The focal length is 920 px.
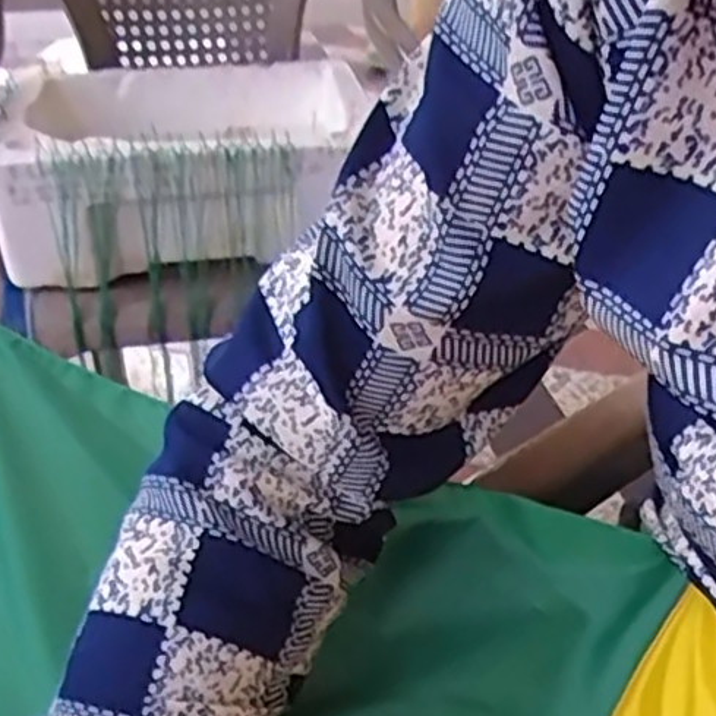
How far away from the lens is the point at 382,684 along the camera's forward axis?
1.129ft

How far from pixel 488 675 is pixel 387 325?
5.82 inches

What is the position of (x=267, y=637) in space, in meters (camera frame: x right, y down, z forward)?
(-0.029, 0.089, 0.292)

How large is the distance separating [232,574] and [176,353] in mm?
634

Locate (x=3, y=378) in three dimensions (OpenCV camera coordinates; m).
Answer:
(-0.166, 0.010, 0.435)

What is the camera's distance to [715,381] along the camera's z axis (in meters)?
0.211

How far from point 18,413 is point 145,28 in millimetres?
799

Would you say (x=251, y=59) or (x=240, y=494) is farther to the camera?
(x=251, y=59)

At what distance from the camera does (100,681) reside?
0.901ft

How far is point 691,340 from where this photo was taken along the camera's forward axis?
0.213 metres

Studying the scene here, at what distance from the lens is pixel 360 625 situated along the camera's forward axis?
363 millimetres

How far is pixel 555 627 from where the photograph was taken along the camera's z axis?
0.345 m

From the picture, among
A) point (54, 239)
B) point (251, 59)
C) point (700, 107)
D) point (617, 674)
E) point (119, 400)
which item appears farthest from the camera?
point (251, 59)

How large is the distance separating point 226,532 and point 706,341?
15.7cm

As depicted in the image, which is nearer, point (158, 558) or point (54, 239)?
point (158, 558)

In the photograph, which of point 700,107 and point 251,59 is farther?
point 251,59

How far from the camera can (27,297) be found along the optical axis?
0.894 m

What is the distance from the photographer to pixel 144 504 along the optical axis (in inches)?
12.07

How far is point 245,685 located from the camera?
0.284 m

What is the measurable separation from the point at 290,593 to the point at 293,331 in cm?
8.6

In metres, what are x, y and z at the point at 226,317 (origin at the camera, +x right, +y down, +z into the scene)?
(-0.130, -0.040, 0.913)

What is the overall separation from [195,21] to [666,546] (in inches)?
37.43

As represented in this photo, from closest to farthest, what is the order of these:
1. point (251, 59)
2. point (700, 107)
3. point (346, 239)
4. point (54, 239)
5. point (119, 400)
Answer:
point (700, 107) < point (346, 239) < point (119, 400) < point (54, 239) < point (251, 59)
